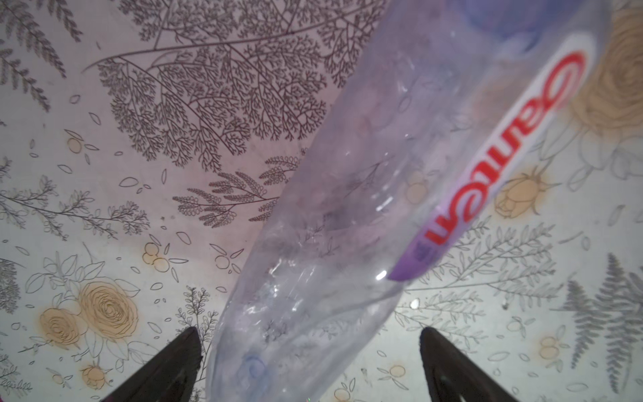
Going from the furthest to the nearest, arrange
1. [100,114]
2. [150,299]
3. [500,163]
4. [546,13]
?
1. [150,299]
2. [100,114]
3. [546,13]
4. [500,163]

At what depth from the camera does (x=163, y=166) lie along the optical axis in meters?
0.116

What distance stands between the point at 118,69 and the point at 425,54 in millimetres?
140

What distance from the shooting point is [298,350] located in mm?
129

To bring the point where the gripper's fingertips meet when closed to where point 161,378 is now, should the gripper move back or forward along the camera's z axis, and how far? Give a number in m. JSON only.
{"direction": "back", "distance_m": 0.025}

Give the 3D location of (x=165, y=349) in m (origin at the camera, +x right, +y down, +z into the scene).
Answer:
(-0.052, 0.046, 0.080)

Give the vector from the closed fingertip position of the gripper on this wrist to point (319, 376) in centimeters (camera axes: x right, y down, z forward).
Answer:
(0.5, 4.2, 4.1)

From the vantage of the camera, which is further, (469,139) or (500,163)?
(469,139)

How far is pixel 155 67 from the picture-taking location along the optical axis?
0.105 m

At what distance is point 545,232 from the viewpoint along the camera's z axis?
0.346 feet

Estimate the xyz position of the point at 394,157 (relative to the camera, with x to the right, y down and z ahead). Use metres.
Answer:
(0.038, -0.023, 0.104)

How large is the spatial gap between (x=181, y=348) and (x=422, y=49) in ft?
0.468

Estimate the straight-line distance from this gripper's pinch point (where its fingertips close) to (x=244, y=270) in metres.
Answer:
0.052

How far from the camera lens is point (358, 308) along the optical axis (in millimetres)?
121

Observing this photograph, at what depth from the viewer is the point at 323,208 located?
11.2cm

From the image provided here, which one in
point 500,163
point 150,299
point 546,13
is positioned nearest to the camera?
point 500,163

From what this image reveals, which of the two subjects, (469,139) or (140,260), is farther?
(140,260)

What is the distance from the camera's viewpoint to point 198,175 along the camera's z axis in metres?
0.115

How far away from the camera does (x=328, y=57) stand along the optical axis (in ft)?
0.320

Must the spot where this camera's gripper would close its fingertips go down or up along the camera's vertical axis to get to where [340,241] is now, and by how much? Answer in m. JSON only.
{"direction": "up", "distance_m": 0.037}

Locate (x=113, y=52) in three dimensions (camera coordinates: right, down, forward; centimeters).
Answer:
(-9.3, -7.0, 10.5)

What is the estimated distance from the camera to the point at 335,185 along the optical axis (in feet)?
0.360

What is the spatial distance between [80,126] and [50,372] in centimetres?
16.8

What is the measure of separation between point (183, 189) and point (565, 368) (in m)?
0.222

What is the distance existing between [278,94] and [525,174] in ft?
0.381

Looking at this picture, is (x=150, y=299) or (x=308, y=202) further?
(x=150, y=299)

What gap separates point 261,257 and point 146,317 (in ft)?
0.280
